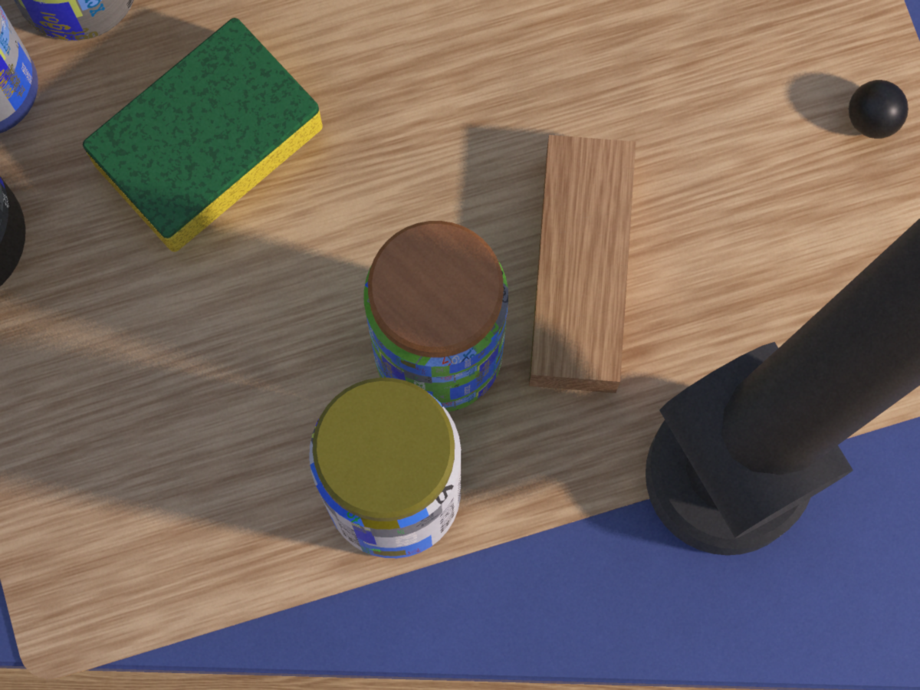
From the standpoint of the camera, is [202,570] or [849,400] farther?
[202,570]

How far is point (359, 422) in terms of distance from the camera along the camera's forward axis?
85.5 centimetres

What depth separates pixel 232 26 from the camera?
100.7 cm

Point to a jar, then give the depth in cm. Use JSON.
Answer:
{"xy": [438, 311], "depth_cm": 86.6}

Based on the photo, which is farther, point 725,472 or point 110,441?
point 110,441

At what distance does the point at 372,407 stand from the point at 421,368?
0.136 feet

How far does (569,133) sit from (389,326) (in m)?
0.213

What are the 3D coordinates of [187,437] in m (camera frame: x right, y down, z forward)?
(-0.138, 0.047, 0.993)

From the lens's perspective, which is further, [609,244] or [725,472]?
[609,244]

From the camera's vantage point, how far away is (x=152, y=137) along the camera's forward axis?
994 mm

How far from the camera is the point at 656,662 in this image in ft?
3.187

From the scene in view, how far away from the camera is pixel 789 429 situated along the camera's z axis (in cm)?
80.6

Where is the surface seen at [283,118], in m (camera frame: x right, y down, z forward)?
(-0.090, -0.115, 0.996)

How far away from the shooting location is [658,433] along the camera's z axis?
96.2 centimetres

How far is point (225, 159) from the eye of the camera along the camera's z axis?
39.02 inches

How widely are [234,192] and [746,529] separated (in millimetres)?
321

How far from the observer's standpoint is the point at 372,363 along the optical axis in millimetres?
1002

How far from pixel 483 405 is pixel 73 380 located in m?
0.209
